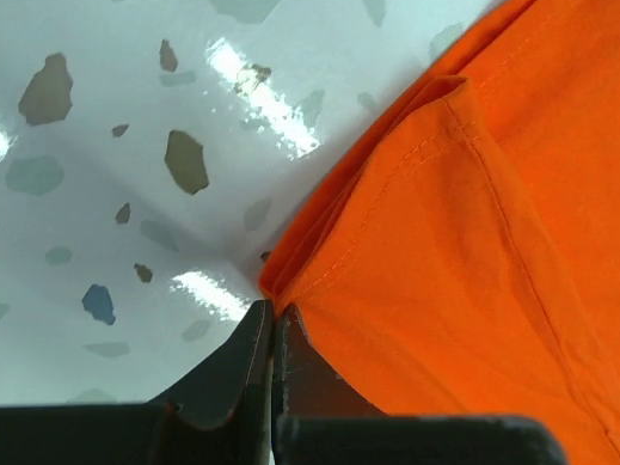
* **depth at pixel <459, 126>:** 171 millimeters.
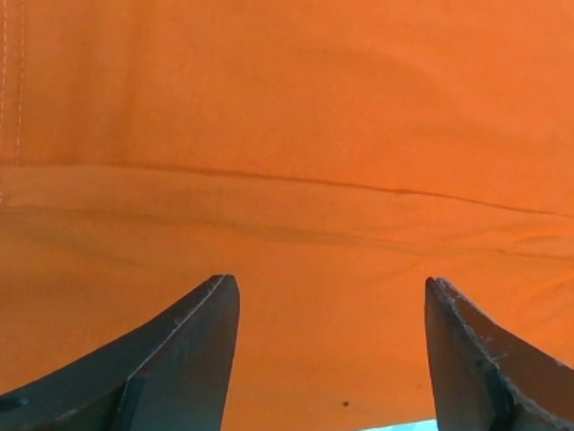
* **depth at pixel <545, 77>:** 322 millimeters.
